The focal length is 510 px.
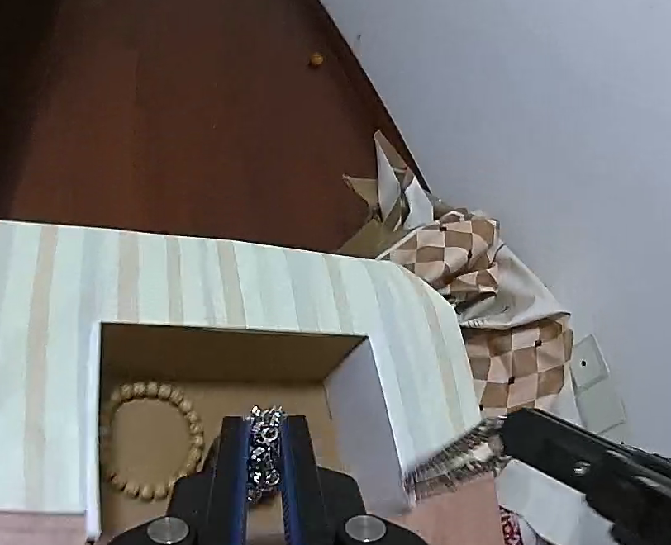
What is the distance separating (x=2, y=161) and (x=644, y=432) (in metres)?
1.356

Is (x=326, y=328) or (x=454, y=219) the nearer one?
(x=326, y=328)

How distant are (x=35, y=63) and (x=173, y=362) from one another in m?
1.237

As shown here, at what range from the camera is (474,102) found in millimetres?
1173

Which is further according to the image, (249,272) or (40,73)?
(40,73)

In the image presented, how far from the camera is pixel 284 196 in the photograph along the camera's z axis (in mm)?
1194

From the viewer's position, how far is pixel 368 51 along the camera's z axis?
162.1 cm

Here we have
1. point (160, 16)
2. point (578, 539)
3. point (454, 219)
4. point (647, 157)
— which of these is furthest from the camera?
point (160, 16)

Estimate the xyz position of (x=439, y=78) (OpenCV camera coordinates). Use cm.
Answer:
(29.4, -52.6, 129.2)

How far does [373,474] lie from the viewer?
1.019 feet

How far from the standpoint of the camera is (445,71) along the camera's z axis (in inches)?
49.93

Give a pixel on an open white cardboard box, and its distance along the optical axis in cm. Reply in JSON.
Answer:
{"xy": [368, 390], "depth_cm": 32.7}

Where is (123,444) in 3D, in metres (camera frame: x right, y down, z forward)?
(-0.131, 0.109, 0.285)

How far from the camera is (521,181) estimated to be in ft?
3.425

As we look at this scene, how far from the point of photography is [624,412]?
0.780 meters

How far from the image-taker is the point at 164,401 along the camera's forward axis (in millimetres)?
315

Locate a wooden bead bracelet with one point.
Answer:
[153,440]

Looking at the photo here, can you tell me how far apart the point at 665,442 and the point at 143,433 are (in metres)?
0.819

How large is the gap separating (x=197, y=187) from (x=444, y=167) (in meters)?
0.628
